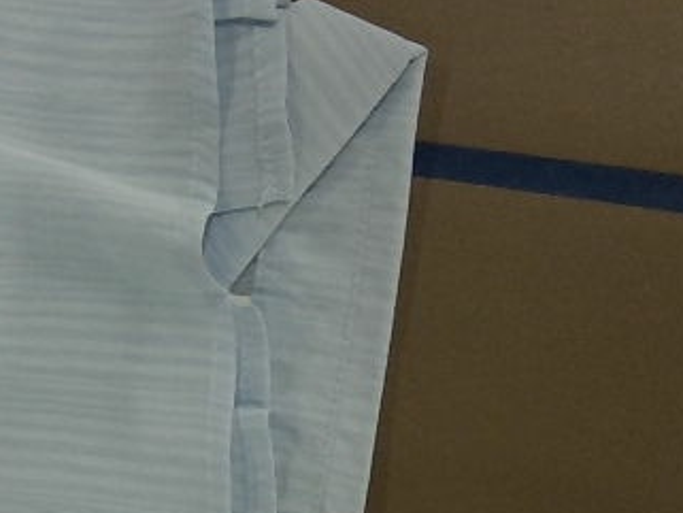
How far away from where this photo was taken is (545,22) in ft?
0.907

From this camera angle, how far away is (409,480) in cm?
26.8

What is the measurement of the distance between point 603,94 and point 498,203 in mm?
39

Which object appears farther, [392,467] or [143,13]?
[143,13]

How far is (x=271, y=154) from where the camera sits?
10.89 inches

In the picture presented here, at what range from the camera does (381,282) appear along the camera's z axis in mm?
274

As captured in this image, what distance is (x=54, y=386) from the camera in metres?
0.281

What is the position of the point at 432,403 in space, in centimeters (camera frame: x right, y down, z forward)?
(2.5, 4.0, 27.0)

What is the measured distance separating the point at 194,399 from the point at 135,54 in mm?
102

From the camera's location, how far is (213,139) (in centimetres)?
28.0

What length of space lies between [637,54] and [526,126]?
3.4 cm

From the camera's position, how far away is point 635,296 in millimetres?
268

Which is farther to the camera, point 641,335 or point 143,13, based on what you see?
point 143,13

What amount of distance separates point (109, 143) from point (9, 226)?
0.128 ft

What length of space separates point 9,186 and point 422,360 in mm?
132

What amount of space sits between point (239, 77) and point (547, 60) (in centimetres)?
8.4

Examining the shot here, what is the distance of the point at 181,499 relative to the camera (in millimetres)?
273

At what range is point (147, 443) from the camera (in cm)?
27.6

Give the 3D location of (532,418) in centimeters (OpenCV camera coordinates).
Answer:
(5.1, 4.3, 26.7)

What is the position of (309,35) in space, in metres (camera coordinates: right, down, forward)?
(-0.009, -0.061, 0.278)

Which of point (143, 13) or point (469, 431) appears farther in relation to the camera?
point (143, 13)
